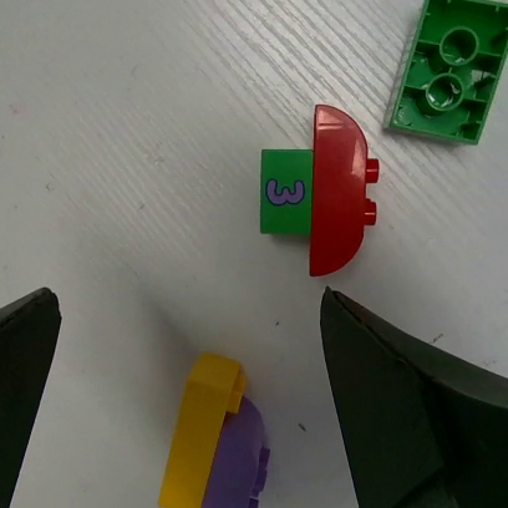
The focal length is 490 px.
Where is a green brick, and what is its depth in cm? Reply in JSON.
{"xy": [285, 214], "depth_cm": 18.4}
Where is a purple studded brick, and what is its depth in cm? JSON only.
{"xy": [238, 476], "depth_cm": 20.7}
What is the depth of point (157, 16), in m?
0.212
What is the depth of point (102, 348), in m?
0.245
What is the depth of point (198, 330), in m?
0.232
